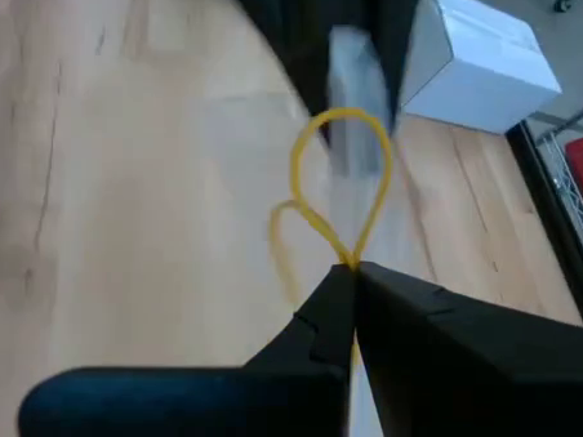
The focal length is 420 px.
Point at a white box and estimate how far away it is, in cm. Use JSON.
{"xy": [481, 81], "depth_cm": 39.8}
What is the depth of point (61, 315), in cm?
21.1
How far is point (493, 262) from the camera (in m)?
0.386
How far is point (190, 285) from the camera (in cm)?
24.8
